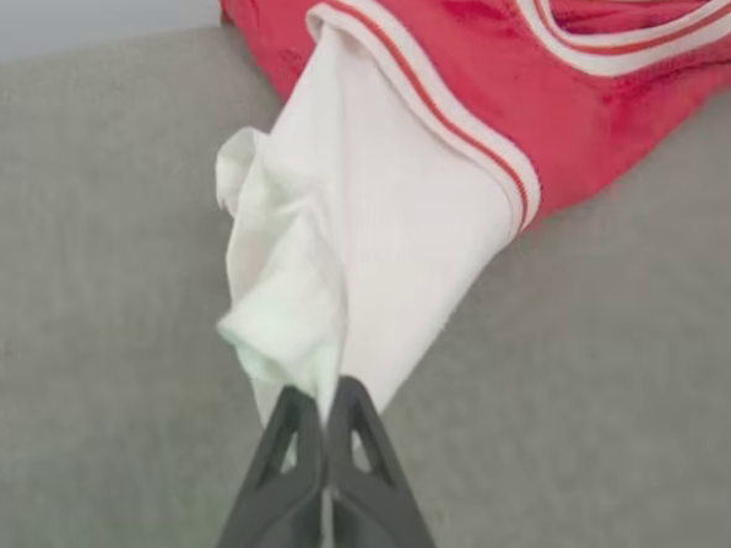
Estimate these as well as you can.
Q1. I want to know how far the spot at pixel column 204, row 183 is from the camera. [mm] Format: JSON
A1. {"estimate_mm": 229}

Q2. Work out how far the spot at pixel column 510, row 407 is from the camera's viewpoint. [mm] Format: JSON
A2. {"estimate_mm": 185}

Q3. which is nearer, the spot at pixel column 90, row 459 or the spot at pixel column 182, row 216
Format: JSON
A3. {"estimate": "spot at pixel column 90, row 459"}

